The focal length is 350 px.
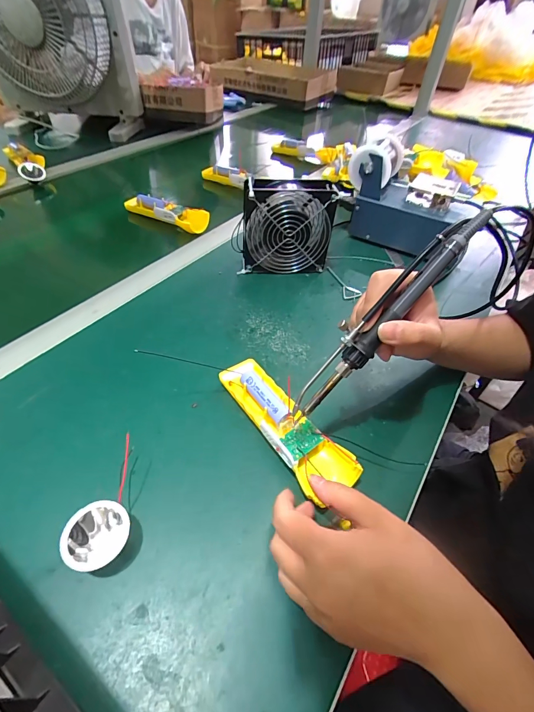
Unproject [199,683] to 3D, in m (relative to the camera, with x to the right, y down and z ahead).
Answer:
(-0.042, 0.206, 0.217)

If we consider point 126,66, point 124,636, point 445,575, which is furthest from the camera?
point 126,66

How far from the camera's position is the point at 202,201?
3.777ft

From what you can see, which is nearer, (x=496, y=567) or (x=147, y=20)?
(x=496, y=567)

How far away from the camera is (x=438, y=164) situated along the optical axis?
1.972 feet

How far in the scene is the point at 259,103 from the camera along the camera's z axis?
3.624ft

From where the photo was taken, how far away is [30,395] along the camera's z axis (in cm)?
34.5

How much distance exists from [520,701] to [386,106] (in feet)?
4.750

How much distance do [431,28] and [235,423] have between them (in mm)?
2069

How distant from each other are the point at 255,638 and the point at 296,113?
1.319 metres

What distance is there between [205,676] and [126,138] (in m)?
1.025

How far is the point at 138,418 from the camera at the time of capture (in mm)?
340

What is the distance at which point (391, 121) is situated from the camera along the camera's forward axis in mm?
1220

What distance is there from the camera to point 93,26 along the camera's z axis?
0.725 metres

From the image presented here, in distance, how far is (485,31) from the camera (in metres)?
1.280

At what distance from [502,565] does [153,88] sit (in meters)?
1.114

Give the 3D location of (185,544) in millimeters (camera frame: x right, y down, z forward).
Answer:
(-64, 147, 270)

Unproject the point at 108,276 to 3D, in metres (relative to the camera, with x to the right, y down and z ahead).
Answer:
(-0.529, -0.268, 1.158)

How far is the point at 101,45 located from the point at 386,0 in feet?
4.574

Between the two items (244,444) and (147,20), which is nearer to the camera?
(244,444)

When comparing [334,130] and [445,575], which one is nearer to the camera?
[445,575]

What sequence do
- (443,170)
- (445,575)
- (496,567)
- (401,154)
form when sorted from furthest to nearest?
1. (443,170)
2. (401,154)
3. (496,567)
4. (445,575)

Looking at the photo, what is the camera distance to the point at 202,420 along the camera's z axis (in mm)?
346
